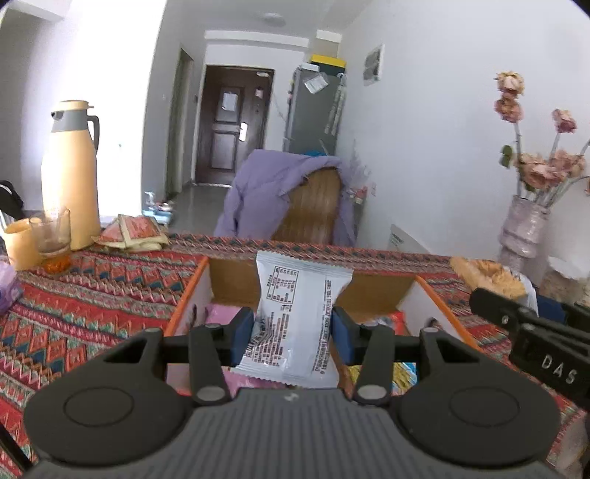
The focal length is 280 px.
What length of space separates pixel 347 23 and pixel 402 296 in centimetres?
340.6

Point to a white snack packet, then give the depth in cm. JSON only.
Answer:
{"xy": [295, 321], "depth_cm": 14.1}

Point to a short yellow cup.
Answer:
(18, 243)

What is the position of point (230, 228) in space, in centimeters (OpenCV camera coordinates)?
(-27.2, -7.9, 119.4)

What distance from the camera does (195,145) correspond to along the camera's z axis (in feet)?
13.820

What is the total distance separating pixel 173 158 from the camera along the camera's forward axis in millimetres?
3444

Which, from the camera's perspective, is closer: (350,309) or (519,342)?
(519,342)

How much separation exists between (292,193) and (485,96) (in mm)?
940

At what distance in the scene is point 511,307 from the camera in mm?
121

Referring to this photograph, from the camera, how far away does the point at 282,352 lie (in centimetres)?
12.9

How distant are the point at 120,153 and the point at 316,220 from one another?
217.4cm

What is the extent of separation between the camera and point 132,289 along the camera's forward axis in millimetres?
370

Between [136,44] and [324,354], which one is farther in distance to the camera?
[136,44]

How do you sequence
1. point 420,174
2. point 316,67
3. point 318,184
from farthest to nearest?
point 316,67
point 420,174
point 318,184

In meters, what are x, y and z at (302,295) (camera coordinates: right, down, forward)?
(0.006, 0.028, 0.153)

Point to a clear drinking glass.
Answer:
(52, 236)

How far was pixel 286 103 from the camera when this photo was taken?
4.111 m

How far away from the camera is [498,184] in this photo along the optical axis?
777 millimetres

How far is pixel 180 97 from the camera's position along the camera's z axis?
3.196 metres

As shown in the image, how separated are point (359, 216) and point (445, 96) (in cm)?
119.6

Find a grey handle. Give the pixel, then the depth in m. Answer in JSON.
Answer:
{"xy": [96, 130], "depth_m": 0.481}
